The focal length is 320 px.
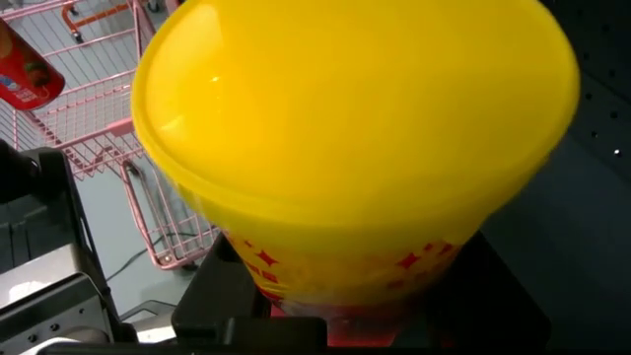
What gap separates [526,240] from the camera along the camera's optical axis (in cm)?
25.9

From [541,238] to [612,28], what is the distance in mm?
158

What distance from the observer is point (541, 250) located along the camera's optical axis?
252 mm

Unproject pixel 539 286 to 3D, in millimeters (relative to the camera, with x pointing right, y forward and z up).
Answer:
(170, 244, -82)

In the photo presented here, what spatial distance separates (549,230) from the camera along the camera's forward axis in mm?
255

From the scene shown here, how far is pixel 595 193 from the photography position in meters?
0.260

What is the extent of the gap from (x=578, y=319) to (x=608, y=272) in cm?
4.2

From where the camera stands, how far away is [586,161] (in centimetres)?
27.4

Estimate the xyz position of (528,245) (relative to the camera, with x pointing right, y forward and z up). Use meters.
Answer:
(0.170, 0.257, -0.053)

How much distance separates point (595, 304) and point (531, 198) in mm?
83

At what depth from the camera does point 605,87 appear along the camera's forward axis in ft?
0.816

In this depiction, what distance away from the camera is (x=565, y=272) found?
0.792 feet

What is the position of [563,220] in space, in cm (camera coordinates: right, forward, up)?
(19.6, 25.5, -3.3)

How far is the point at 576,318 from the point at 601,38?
0.202 meters

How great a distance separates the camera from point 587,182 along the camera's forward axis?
0.866 ft

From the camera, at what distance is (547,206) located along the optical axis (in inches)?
10.25
